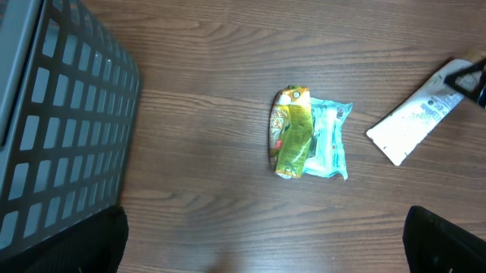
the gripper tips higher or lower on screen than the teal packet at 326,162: lower
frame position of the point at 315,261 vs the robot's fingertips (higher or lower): lower
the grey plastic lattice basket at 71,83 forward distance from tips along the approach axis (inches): 6.0
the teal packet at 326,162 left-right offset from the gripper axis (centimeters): right 9.9
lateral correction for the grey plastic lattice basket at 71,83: left
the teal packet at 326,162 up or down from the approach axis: down
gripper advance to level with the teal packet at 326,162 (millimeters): 266
